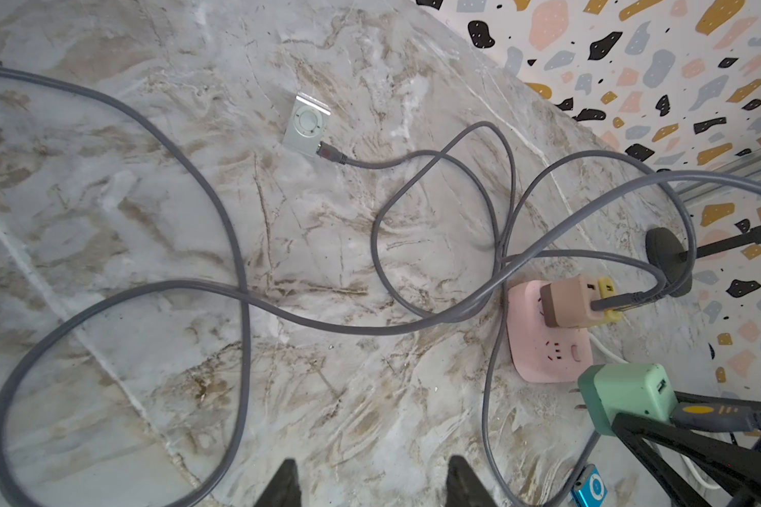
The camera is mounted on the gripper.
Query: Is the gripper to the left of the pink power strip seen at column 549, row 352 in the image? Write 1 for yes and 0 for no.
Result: 1
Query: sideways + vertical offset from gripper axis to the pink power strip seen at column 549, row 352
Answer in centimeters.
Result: It's 17.4 cm right and 12.3 cm down.
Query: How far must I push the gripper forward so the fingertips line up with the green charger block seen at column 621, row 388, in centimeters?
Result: 10.0 cm.
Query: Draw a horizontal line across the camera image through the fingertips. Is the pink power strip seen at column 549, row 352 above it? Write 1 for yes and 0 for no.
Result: 1.
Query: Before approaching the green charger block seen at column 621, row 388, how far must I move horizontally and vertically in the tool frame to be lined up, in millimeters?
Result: You'd move 155 mm right and 64 mm down.
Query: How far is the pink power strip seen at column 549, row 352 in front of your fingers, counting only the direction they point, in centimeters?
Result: Approximately 20.9 cm.
